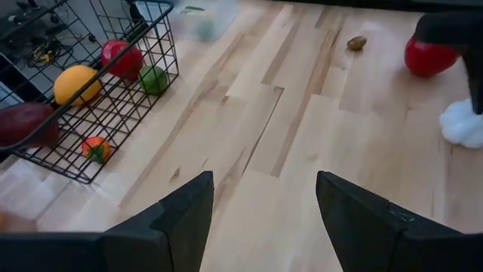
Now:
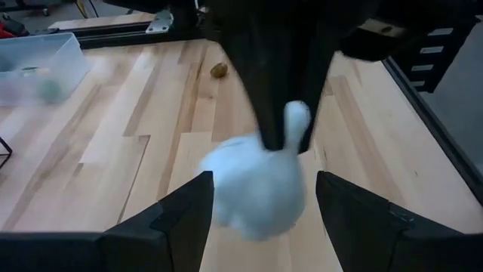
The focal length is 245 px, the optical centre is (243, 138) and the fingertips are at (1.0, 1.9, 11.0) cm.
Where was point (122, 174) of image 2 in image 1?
[259, 114]
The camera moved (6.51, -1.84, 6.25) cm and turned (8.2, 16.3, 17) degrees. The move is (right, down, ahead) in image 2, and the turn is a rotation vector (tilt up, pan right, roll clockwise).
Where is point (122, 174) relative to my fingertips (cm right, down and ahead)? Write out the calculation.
In image 1: (259, 114)
Lens distortion: small
With the camera's turn undone = (259, 114) rotated by (-8.2, -16.3, -17) degrees = (187, 156)
Parallax in x = 187 - 122 = 65 px
Pixels from centre = 187 - 243 = -56 px
Depth = (focal length · move right - pixels from centre · move ahead) / parallax = (245 · 6.51 - (-56) · 6.25) / 65 = (1594.95 - (-350)) / 65 = 1944.95 / 65 = 29.9 cm
Right of the camera = (x - centre x) · depth / focal length = (122 - 243) · 29.9 / 245 = -14.8 cm
Down from the camera = (y - centre y) · depth / focal length = (174 - 138) · 29.9 / 245 = 4.4 cm
Offset = (right, down, depth) - fingertips = (-14.8, 4.4, 29.9) - (1.0, 1.9, 11.0) = (-15.8, 2.5, 18.9) cm
If I closed now, would that point be between the fingertips? no
